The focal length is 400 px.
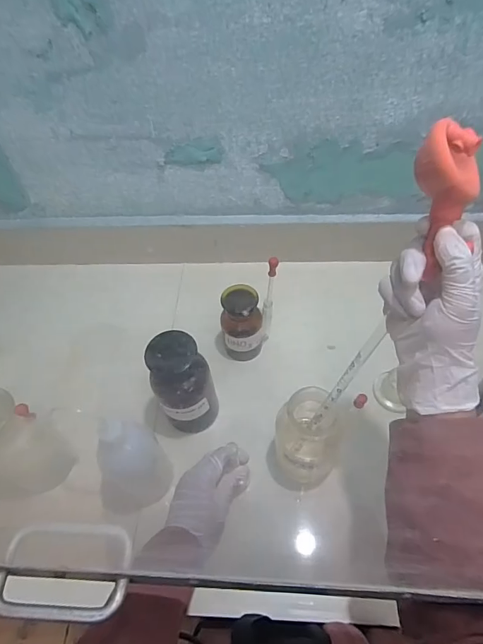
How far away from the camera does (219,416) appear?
0.64 metres

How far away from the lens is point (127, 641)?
1.103ft

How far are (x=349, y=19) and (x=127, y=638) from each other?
2.334 feet

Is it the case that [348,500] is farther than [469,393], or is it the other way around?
[348,500]

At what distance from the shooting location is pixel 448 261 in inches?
11.49

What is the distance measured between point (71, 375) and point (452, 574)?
618mm

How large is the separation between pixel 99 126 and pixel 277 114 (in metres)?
0.28

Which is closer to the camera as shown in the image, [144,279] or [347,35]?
[347,35]

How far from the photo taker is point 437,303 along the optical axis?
307 millimetres

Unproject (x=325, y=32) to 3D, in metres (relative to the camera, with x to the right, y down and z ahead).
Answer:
(0.108, -0.375, 0.520)

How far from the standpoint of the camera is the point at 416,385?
33.5 cm

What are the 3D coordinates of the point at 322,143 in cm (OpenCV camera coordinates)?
(12.9, -28.5, 64.2)

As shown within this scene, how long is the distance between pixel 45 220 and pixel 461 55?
0.76 metres

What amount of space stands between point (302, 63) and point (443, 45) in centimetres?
18.3

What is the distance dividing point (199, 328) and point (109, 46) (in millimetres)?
449

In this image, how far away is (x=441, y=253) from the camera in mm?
292

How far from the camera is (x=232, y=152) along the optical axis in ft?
2.18

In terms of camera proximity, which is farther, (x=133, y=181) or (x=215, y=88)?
(x=133, y=181)

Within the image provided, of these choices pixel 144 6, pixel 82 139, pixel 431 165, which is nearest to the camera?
pixel 431 165

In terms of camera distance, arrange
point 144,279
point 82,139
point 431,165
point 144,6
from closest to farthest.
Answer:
point 431,165, point 144,6, point 82,139, point 144,279

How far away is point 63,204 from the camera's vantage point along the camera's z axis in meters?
0.76

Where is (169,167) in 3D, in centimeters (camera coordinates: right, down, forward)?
(-12.5, -26.7, 69.3)

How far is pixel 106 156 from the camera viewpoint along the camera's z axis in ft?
2.23
